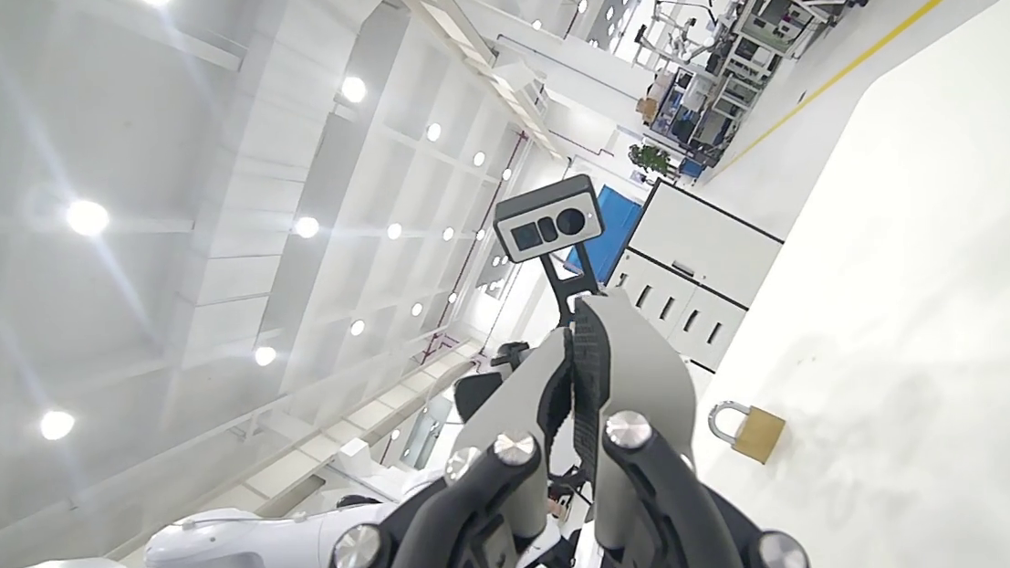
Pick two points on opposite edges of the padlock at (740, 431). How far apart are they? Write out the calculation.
Actual size ~ 4.3 cm
Edges: (732, 448), (753, 406)
Size in the image = sqrt((753 - 732)**2 + (448 - 406)**2) = 47 px
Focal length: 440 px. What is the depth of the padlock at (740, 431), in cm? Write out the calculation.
Depth = focal length * actual size / size in the image = 440 * 4.3 / 47 = 40.3 cm
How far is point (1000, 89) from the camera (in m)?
0.29
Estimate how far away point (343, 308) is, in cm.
491.5
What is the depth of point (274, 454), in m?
4.77
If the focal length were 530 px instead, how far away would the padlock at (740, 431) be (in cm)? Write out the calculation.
Depth = focal length * actual size / size in the image = 530 * 4.3 / 47 = 48.5 cm
